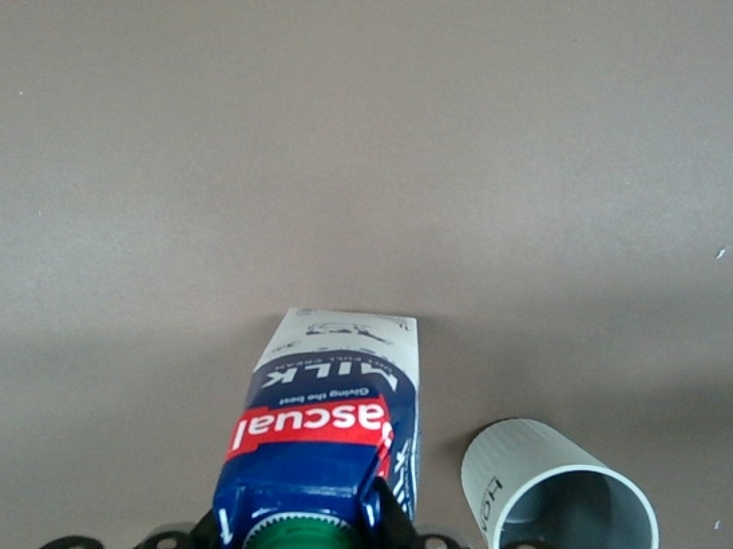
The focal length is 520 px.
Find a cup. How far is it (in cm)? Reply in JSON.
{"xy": [514, 457], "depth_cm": 28.9}
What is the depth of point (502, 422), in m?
0.35
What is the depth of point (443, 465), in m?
0.35
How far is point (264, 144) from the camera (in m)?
0.34
